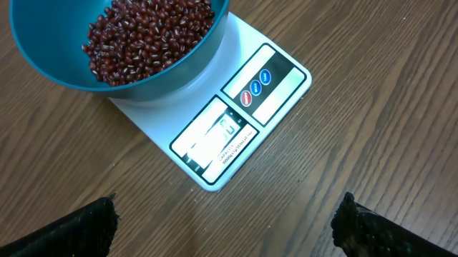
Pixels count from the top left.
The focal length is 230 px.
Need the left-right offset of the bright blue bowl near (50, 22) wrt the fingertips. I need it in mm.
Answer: left by 152 mm
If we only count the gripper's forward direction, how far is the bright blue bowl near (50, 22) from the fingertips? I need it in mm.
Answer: 144 mm
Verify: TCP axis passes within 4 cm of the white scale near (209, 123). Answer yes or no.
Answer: yes
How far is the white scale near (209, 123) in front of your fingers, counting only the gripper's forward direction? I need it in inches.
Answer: 5.1 in
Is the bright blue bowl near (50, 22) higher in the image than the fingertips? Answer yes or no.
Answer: yes
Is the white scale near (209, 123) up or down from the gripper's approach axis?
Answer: down
